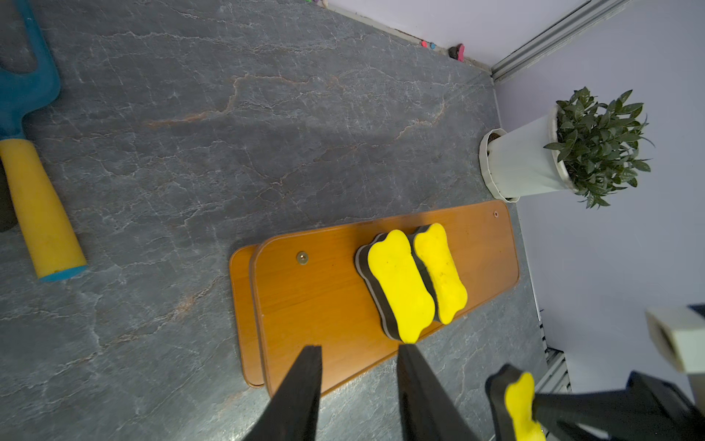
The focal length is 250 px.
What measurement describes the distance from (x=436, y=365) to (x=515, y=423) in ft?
0.73

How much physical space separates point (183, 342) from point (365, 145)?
1.022 ft

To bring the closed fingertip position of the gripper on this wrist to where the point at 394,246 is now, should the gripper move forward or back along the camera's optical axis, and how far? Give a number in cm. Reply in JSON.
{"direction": "forward", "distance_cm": 7.5}

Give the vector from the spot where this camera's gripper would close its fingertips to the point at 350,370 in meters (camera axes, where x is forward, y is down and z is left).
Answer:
(0.067, 0.043, 0.003)

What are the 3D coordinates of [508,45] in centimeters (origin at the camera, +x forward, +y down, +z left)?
(59.7, -39.0, -37.1)

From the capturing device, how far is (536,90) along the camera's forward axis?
611 mm

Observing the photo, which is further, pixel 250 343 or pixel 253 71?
pixel 253 71

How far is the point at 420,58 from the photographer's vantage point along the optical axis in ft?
1.58

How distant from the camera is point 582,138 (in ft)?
1.32

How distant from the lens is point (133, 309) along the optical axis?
215 mm

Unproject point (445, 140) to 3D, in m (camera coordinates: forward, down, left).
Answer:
(0.490, -0.143, -0.180)

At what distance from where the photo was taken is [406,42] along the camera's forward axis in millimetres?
465

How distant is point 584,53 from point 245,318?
31.68 inches

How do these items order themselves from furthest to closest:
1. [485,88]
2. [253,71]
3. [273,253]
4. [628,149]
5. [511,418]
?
[485,88] > [628,149] > [253,71] > [511,418] > [273,253]

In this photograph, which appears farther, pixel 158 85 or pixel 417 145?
pixel 417 145

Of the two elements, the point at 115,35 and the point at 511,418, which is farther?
the point at 115,35

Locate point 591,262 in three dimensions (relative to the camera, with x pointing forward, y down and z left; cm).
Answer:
(56.3, 9.5, -53.9)

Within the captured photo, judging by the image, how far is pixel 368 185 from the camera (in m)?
0.37

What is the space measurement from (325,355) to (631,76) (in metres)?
0.74

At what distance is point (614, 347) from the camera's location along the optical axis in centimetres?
55.5

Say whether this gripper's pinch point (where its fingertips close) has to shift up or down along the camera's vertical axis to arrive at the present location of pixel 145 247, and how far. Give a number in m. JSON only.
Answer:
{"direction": "up", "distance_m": 0.025}

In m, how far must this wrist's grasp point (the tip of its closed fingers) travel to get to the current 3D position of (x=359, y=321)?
0.08

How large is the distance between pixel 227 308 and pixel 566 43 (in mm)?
822

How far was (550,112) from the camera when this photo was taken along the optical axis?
445mm

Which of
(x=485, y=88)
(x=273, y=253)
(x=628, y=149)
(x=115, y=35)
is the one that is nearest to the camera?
(x=273, y=253)

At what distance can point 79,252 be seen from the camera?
0.19 m

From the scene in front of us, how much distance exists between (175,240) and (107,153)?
9.0 centimetres
